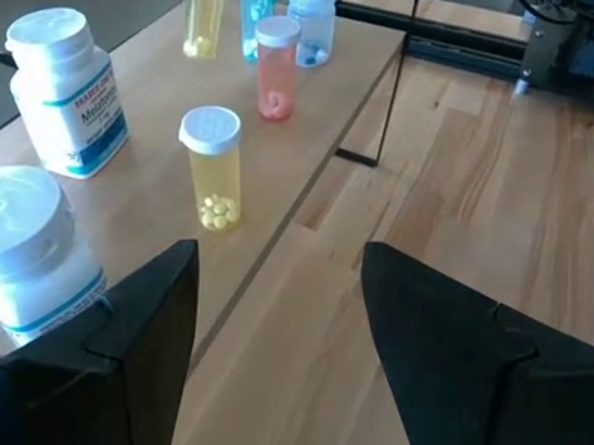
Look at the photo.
### I'd like to know the width of the white bottle at pixel (61, 81). Give it in centimeters.
5.1

### What's the biggest dimension of the pink bottle at pixel (277, 29)? Give it in centimeters.
6.4

### Guess how far the yellow bottle at pixel (210, 122) is from the lens. Give it in centimeters.
21.6

